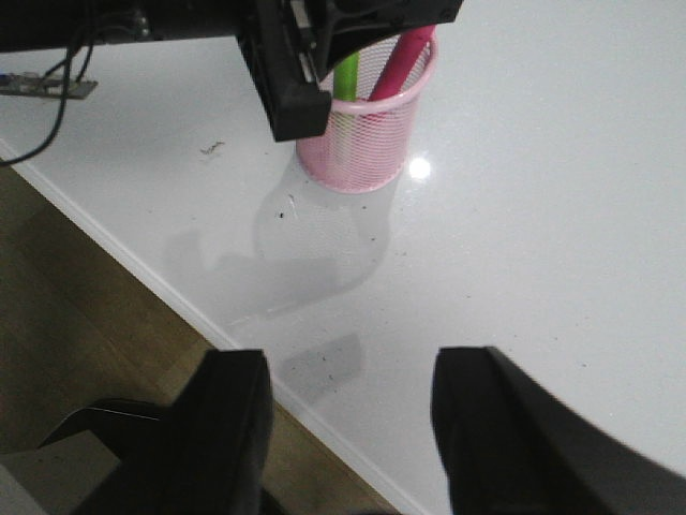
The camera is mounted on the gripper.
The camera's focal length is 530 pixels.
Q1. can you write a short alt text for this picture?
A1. a robot arm reaches over a pink mesh cup on a white table, seen from above another gripper's dark fingers.

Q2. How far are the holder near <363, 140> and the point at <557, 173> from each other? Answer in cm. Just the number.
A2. 15.7

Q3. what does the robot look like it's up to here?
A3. it seems to be handling a pink mesh cup or the pen-like items in it on a white table.

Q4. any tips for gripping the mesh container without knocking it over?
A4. grip gently, keep it upright

